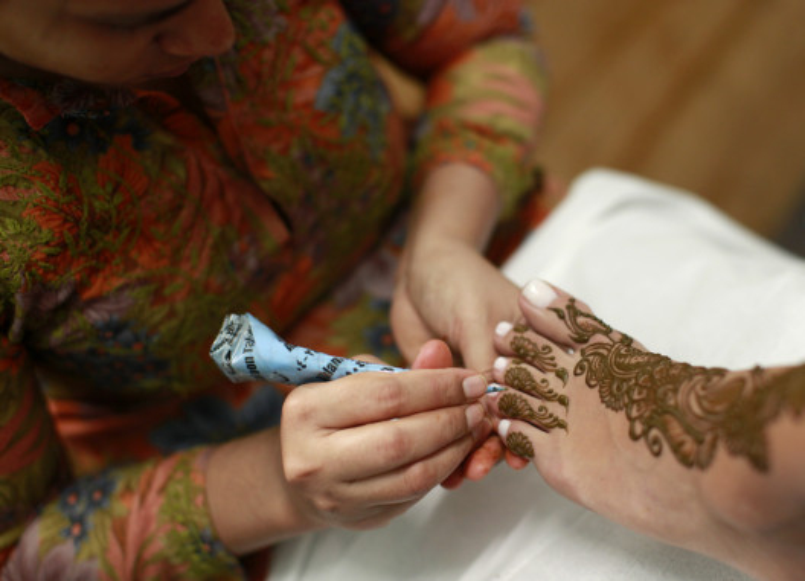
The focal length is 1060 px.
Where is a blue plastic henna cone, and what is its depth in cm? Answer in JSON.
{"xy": [281, 356], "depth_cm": 45.4}
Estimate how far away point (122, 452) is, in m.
0.57
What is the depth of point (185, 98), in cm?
50.0
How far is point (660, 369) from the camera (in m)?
0.45
